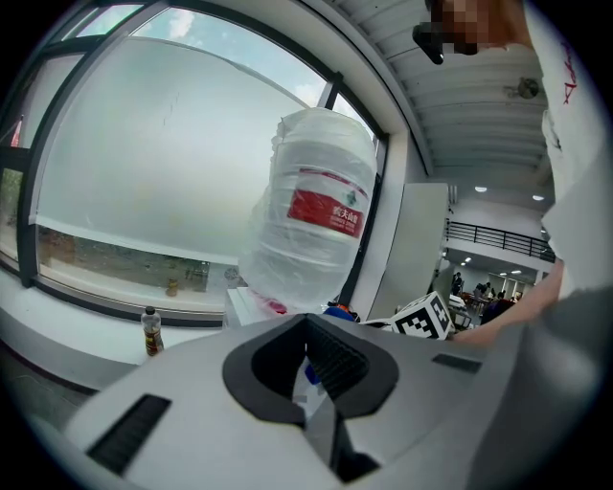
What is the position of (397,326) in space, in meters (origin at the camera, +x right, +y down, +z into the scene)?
(0.140, 0.127, 0.182)

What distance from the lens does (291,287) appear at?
0.853ft

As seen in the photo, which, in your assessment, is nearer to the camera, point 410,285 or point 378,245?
point 410,285

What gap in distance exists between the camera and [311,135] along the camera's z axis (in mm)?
239

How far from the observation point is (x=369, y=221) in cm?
142.9

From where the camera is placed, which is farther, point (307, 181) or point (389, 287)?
point (389, 287)

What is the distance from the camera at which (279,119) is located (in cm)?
75.8

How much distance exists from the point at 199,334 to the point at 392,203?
183.2 cm

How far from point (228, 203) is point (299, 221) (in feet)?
2.094

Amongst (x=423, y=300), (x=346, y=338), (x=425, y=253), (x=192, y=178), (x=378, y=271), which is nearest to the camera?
(x=346, y=338)

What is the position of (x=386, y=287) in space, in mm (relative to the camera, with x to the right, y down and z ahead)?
(726, 395, 1189)

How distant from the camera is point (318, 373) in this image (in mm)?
77

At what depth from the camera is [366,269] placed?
137.5cm

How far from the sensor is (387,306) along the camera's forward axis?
3.740 ft

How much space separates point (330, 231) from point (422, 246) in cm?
119.9

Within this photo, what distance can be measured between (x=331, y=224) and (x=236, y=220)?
66.3 cm

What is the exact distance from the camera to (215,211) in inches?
26.58

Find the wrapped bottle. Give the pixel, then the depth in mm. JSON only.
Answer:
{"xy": [312, 214], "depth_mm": 249}
